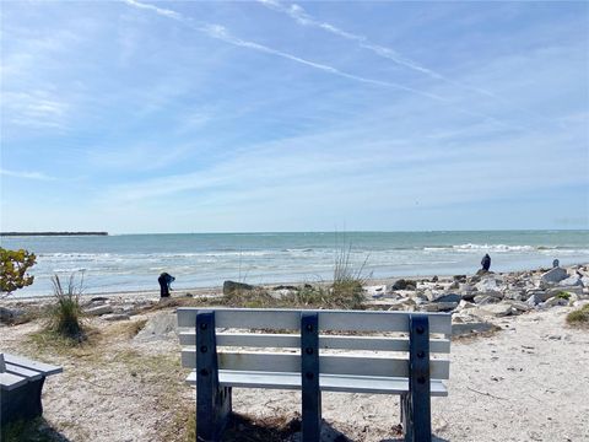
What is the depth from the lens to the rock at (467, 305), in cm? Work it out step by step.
Edge pixels: (458, 304), (476, 304)
Physical size parallel to the image plane: about 30.4 cm
Apparent size = 476 - 458 = 18 px
Focal length: about 540 px
Distance = focal length * physical size / apparent size = 540 * 30.4 / 18 = 912.0 cm
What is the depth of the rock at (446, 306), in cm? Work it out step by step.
Edge pixels: (435, 305), (458, 304)
Physical size parallel to the image plane: about 37.7 cm
Apparent size = sqrt((458 - 435)^2 + (305 - 304)^2) = 23 px
Distance = focal length * physical size / apparent size = 540 * 37.7 / 23 = 885.1 cm
